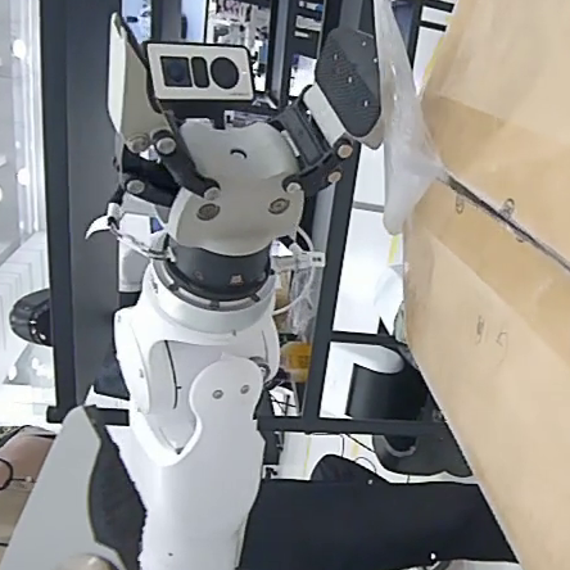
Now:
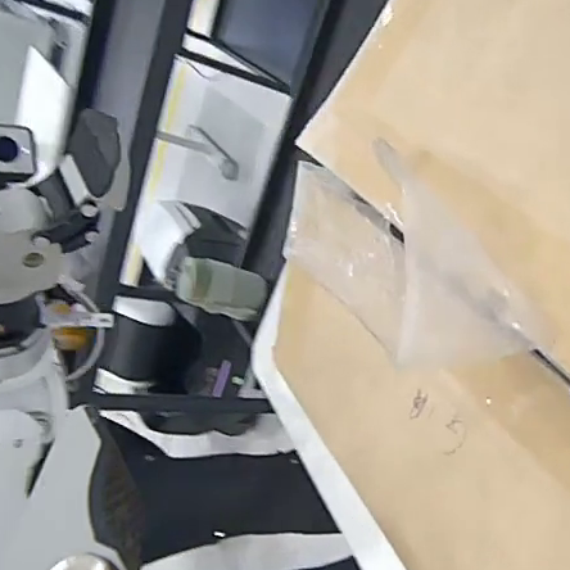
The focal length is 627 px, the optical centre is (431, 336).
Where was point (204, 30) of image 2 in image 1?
hidden
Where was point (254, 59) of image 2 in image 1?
hidden
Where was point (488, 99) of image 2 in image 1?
[520, 52]
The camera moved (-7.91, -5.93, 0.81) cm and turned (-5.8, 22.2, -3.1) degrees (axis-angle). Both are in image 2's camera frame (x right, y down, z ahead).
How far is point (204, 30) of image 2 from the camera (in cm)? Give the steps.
Match in image 1: hidden, so can't triangulate
Estimated depth ≈ 208.2 cm
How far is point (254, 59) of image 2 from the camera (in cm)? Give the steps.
Match in image 1: hidden, so can't triangulate
Estimated depth ≈ 181.8 cm
